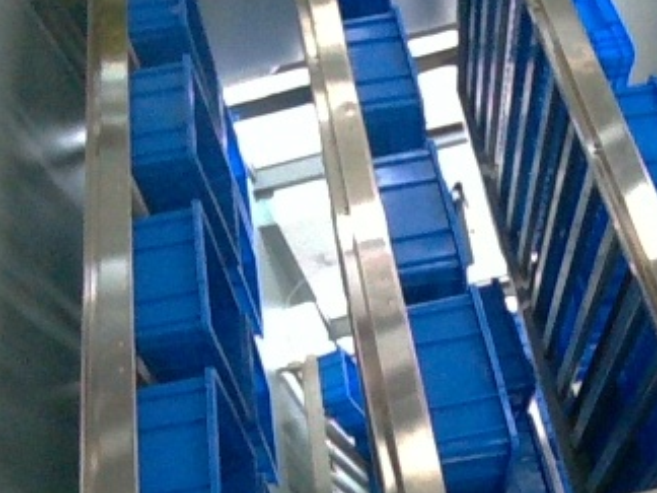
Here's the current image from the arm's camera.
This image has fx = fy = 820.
Is pixel (x=179, y=112) less than 5 meters away from where the picture was taken?
Answer: Yep
Depth estimate for pixel (x=191, y=461), please. (in metres) Roughly is fine.
Answer: The camera is 1.6 meters from pixel (x=191, y=461).
Give me the depth of pixel (x=163, y=228). (in metres) Roughly is fine.
Answer: I'd estimate 2.0 meters.
